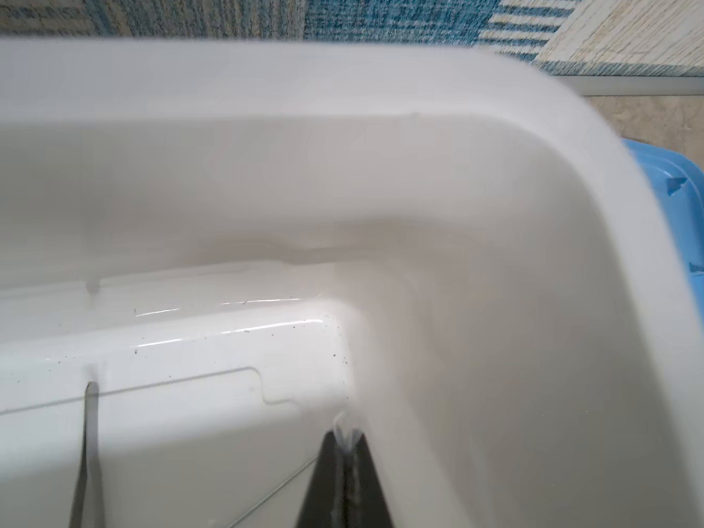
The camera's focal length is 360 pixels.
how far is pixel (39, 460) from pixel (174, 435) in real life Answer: 6.0 centimeters
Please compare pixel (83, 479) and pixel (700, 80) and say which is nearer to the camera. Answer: pixel (83, 479)
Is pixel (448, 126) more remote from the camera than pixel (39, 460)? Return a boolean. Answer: false
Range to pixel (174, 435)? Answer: 18.6 centimeters
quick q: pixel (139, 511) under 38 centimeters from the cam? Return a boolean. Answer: true
